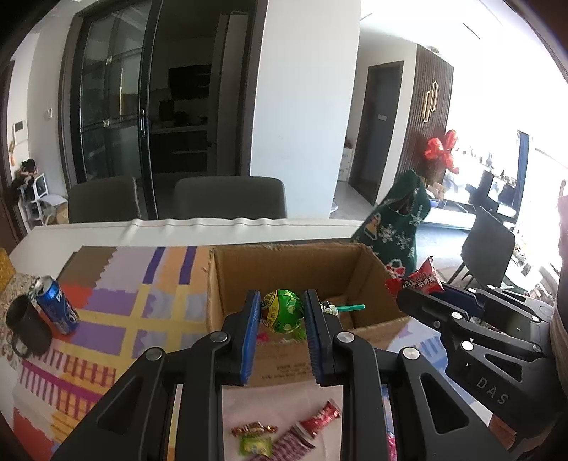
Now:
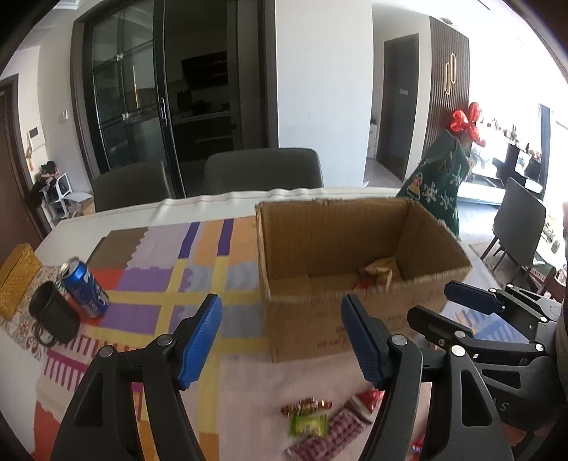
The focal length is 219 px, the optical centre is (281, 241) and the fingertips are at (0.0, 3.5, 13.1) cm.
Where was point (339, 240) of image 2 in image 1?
[289, 281]
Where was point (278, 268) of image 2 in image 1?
[232, 303]
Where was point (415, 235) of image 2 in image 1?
[365, 279]
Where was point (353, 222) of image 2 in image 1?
[302, 264]
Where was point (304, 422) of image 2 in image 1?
[251, 443]
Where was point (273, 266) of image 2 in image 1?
[227, 301]
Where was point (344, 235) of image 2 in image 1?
[293, 276]
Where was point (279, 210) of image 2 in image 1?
[231, 253]
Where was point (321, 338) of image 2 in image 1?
[265, 372]
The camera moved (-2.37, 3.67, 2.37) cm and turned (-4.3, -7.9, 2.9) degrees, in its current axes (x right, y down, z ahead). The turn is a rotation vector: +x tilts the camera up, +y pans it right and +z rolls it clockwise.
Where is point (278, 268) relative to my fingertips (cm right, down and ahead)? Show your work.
Match in image 1: (232, 303)
Lens distortion: too large to triangulate
Depth ≈ 34.3 cm
Right of the camera ≈ -0.4 cm
Down from the camera ≈ 4.4 cm
Offset = (right, down, depth) - fingertips = (-0.4, 4.4, 34.3) - (0.0, 3.5, 13.1) = (-0.4, 0.9, 21.2) cm
Would closing now pinch that exact spot? no
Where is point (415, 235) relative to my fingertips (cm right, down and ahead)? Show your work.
Match in image 1: (365, 279)
Lens distortion: too large to triangulate
Depth ≈ 28.6 cm
Right of the camera ≈ 20.3 cm
Down from the camera ≈ -0.8 cm
Offset = (right, down, depth) - fingertips = (20.3, -0.8, 28.6) - (0.0, 3.5, 13.1) = (20.3, -4.3, 15.5) cm
Would closing now pinch that exact spot? no
